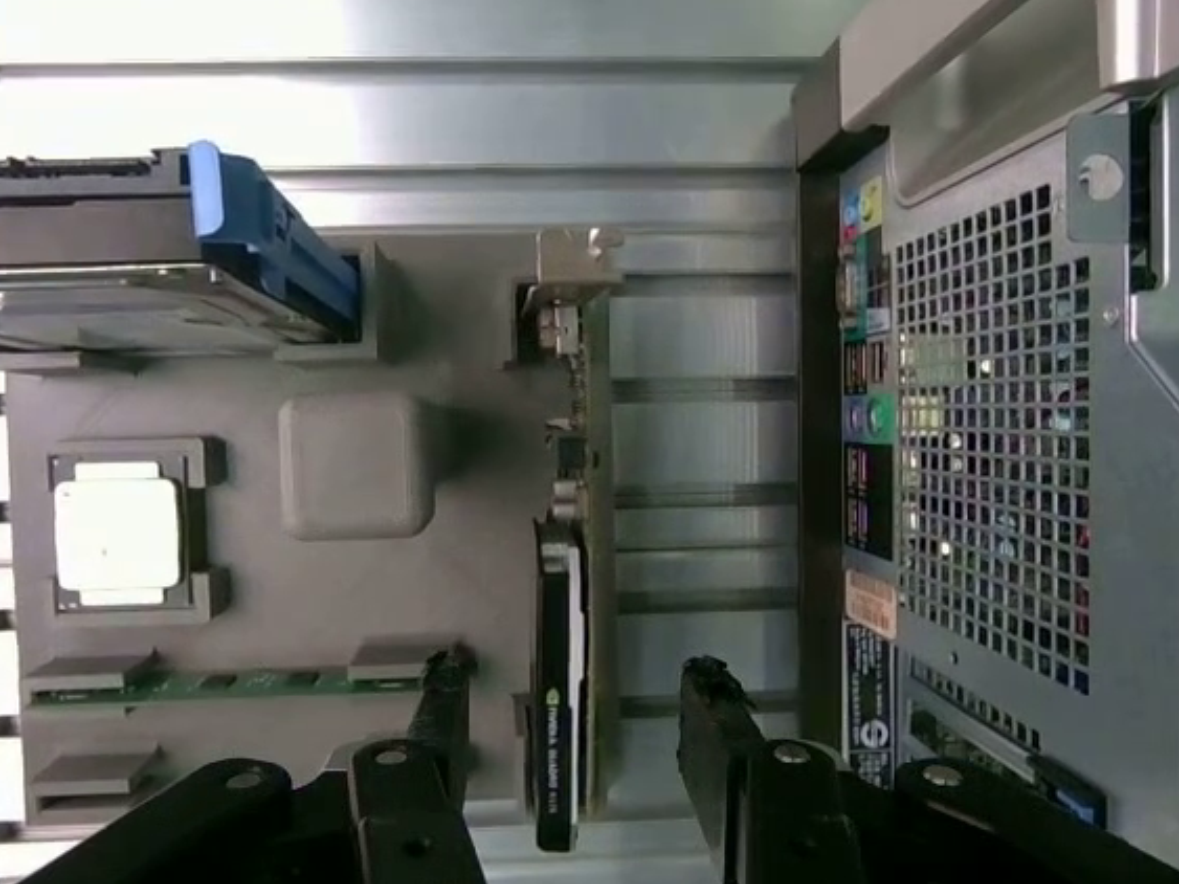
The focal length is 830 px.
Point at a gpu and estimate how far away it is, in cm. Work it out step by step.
Pixel: (560, 637)
Endpoints: (556, 851), (561, 524)
Size in pixels = √((561 - 556)² + (851 - 524)²) = 327 px
True size ≈ 9.3 cm
Distance = focal length × true size / size in pixels = 830 × 9.3 / 327 = 23.6 cm
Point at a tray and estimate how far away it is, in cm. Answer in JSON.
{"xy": [354, 466], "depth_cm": 16.0}
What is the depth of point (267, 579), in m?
0.299
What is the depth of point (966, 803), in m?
0.093
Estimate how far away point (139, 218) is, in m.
0.148
